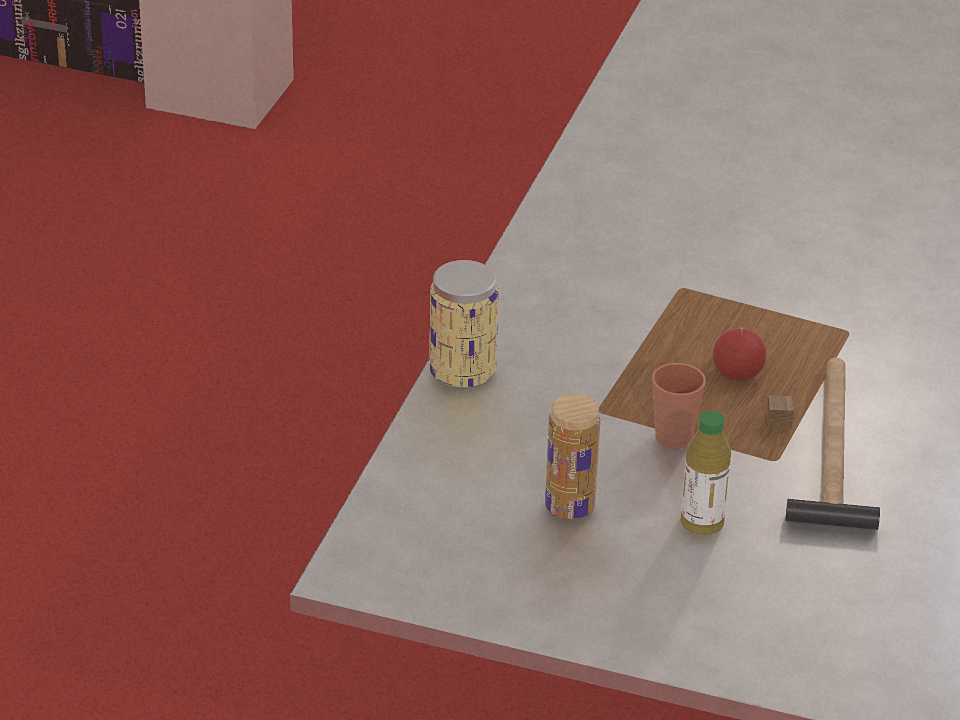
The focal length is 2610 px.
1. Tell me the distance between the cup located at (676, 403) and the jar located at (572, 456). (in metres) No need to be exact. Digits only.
0.2
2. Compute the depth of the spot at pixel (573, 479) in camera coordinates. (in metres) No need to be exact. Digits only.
3.1
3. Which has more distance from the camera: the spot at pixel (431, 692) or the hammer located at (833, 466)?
spot at pixel (431, 692)
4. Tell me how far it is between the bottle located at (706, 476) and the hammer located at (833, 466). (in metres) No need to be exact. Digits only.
0.2
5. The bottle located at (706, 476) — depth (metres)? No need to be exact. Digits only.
3.0
